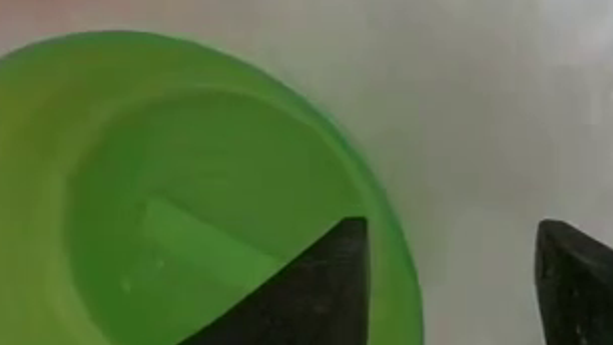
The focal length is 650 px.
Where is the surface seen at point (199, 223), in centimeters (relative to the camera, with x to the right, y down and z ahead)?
(-2.8, 1.4, 18.2)

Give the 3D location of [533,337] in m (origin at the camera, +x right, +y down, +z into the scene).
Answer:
(0.063, 0.045, 0.175)

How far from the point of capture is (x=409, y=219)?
0.575 feet

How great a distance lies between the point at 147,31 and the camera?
180 mm

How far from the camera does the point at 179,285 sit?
0.19 meters

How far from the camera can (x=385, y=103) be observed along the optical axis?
0.558 feet

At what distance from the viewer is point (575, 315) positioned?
3.23 inches

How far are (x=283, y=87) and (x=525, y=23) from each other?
0.07 meters

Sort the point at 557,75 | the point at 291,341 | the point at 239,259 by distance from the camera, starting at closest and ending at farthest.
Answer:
the point at 291,341 → the point at 557,75 → the point at 239,259

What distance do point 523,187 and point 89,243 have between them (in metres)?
0.12

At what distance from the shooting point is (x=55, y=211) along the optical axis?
184mm

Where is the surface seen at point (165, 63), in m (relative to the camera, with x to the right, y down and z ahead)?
(-0.035, -0.028, 0.170)

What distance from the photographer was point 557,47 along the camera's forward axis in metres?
0.16

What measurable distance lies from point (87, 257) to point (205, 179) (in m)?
0.04

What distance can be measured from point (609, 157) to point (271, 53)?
0.305ft

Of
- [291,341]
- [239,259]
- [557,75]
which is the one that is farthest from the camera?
[239,259]

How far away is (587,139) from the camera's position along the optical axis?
160 mm

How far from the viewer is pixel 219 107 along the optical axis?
6.85 inches

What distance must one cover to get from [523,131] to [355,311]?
9.4 cm

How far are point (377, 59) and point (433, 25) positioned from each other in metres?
0.02

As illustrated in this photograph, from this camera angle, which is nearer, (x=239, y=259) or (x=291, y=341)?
(x=291, y=341)
